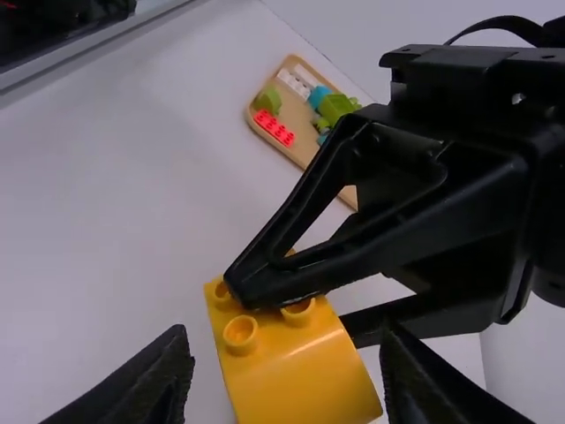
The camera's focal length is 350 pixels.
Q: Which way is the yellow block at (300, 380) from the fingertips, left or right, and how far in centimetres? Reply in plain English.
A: Approximately 0.3 cm to the right.
